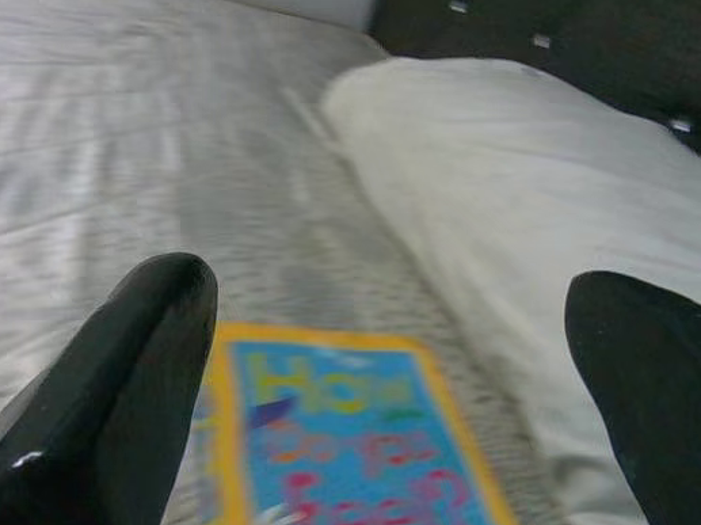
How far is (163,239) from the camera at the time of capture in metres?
0.42

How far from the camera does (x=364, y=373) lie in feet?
1.18

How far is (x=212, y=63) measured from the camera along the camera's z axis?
837 millimetres

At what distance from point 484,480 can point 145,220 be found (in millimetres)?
311

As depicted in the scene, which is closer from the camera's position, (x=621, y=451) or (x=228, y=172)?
(x=621, y=451)

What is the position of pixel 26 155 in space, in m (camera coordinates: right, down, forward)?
(-0.275, -0.091, 0.470)

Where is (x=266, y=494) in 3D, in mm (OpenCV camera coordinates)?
(-40, 111, 265)

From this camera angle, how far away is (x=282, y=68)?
0.92 meters

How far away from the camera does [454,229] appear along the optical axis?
1.426 feet

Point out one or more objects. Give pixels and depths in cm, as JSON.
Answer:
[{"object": "book", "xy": [354, 472], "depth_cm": 29.1}]

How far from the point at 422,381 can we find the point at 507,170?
0.18 m

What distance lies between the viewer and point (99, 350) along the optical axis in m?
0.07

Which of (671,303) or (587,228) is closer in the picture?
(671,303)

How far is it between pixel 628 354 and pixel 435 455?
256 mm

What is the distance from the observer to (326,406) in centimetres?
32.5

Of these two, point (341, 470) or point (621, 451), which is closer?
point (621, 451)

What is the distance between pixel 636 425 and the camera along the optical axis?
0.08m

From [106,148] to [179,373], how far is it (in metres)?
0.50
